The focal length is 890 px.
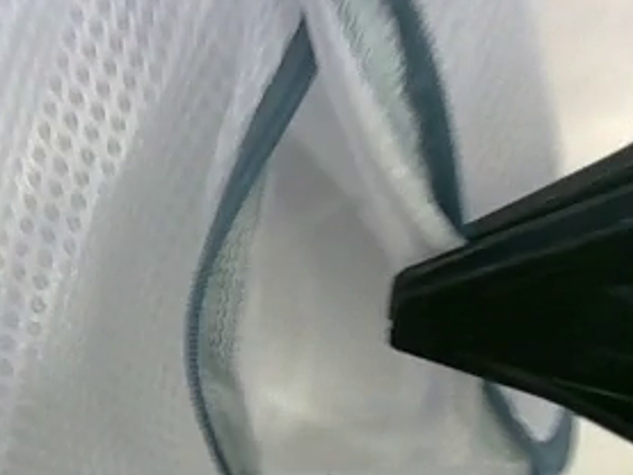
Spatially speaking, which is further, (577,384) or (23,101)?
(23,101)

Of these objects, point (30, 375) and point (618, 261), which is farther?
point (30, 375)

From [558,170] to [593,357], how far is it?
0.167 metres

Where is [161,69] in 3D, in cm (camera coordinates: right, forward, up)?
(-3.2, 18.9, 3.4)

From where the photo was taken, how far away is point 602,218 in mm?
122

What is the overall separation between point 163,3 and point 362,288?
88 mm

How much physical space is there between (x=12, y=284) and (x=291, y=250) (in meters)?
0.075

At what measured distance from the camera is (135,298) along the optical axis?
0.191 meters

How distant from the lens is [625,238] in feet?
0.389

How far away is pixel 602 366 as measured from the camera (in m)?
0.131

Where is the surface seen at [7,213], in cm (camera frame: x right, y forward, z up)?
(-5.7, 16.9, 0.4)

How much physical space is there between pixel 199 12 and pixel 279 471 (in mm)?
110

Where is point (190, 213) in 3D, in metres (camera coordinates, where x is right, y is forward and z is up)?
(-0.028, 0.200, 0.005)

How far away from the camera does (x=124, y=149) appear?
18.6 cm

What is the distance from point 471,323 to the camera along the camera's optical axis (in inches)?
5.43

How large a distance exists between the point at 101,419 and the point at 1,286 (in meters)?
0.035

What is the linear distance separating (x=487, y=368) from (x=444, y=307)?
1.3 cm

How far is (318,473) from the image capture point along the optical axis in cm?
22.6

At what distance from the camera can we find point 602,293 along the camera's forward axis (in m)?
0.125

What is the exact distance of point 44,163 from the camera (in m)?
0.174
